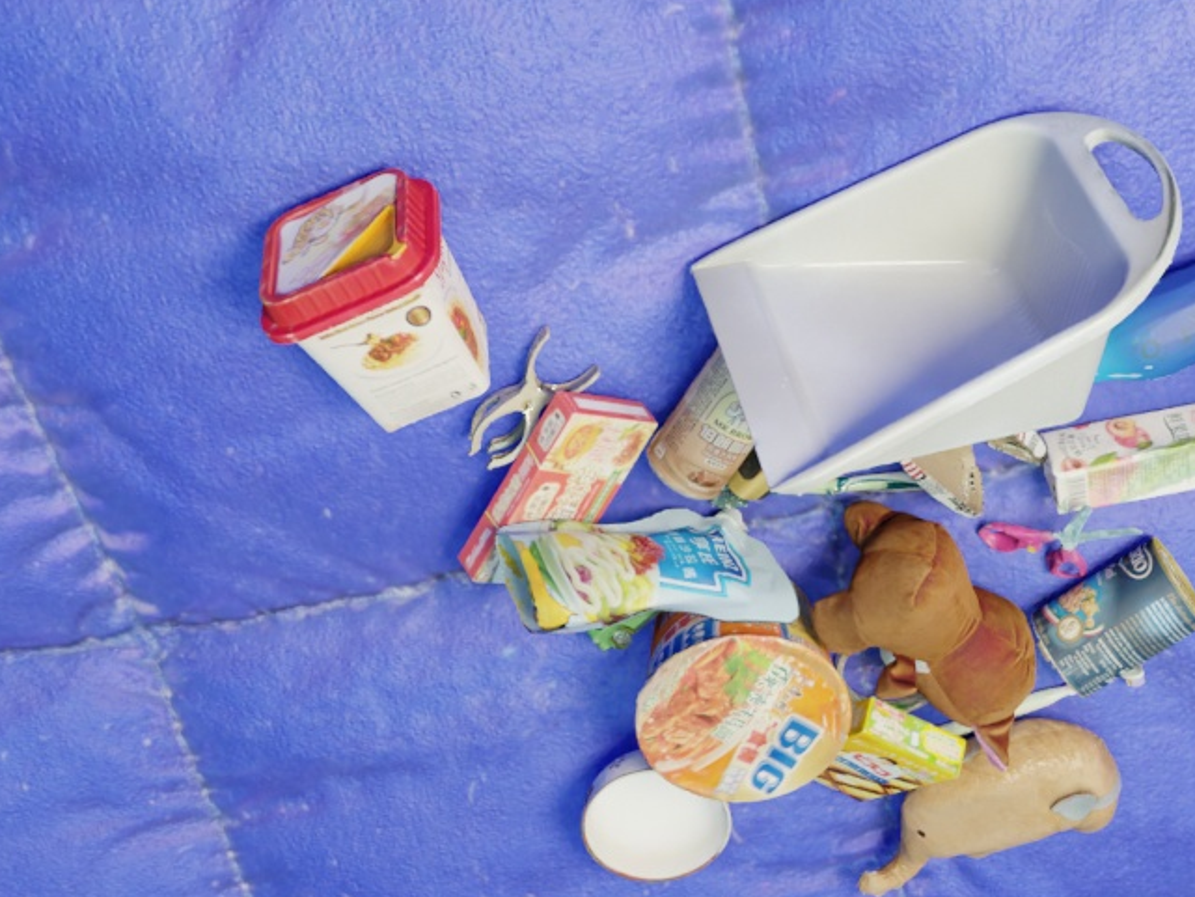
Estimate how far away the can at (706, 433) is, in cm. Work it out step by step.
Opposite edges: (729, 372), (657, 477)
Real size: about 8.5 cm
Size in pixels = sqrt((729 - 657)^2 + (477 - 372)^2) = 127 px
Focal length: about 1710 px
Depth = focal length * real size / size in pixels = 1710 * 8.5 / 127 = 114.4 cm
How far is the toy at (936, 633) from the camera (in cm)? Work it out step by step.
Opposite edges: (814, 601), (1013, 723)
Real size: about 16.6 cm
Size in pixels = sqrt((1013 - 814)^2 + (723 - 601)^2) = 233 px
Depth = focal length * real size / size in pixels = 1710 * 16.6 / 233 = 121.8 cm
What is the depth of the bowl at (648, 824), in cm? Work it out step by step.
Opposite edges: (594, 779), (721, 853)
Real size: about 11.2 cm
Size in pixels = sqrt((721 - 594)^2 + (853 - 779)^2) = 147 px
Depth = focal length * real size / size in pixels = 1710 * 11.2 / 147 = 130.3 cm
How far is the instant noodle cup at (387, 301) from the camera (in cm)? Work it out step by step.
Opposite edges: (324, 193), (412, 423)
Real size: about 15.2 cm
Size in pixels = sqrt((412 - 324)^2 + (423 - 193)^2) = 246 px
Depth = focal length * real size / size in pixels = 1710 * 15.2 / 246 = 105.7 cm
